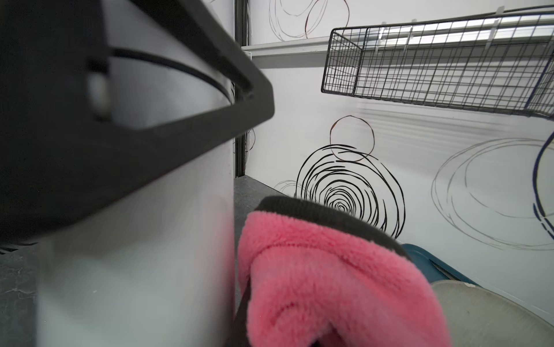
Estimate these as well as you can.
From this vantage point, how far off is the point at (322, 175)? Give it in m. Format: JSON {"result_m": 0.594}
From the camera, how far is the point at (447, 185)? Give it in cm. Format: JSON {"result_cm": 40.0}
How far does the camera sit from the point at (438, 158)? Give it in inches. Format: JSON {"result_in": 15.8}
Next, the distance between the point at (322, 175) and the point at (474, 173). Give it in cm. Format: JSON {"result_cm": 32.3}
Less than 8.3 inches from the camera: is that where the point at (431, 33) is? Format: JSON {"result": false}
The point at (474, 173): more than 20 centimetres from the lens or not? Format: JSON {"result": true}
